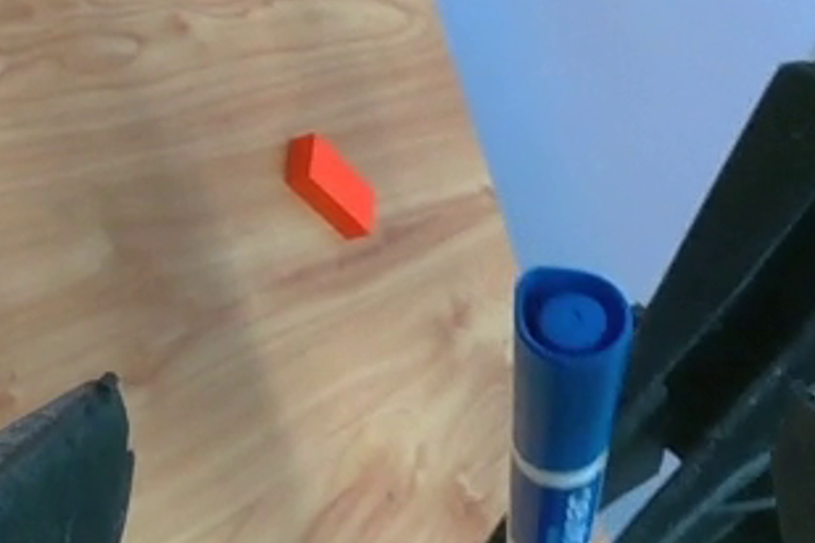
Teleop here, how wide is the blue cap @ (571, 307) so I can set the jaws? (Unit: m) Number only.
0.015
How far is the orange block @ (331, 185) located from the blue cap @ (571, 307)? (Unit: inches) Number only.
14.2
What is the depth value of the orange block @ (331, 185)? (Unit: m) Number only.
0.502
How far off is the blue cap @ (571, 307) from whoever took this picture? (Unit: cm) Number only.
15.1
